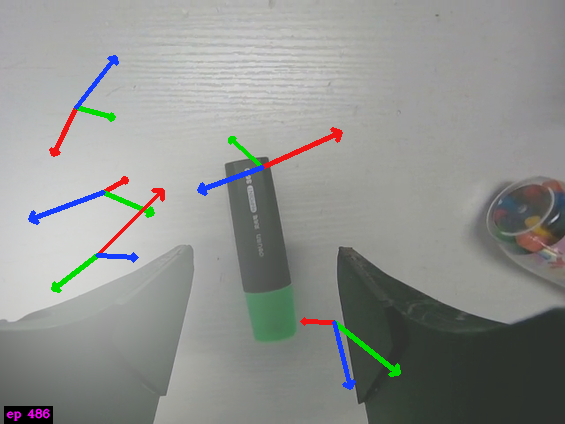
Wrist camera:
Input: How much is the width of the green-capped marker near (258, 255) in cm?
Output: 2.6 centimetres
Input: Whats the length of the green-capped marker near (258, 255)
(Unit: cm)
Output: 10.4 centimetres
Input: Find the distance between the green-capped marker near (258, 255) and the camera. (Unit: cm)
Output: 18.9 centimetres
